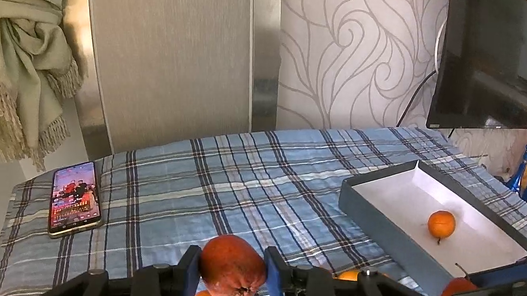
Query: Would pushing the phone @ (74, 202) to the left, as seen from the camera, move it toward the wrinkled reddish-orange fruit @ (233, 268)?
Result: no
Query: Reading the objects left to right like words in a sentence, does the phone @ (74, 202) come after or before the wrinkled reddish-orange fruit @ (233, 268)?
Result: before
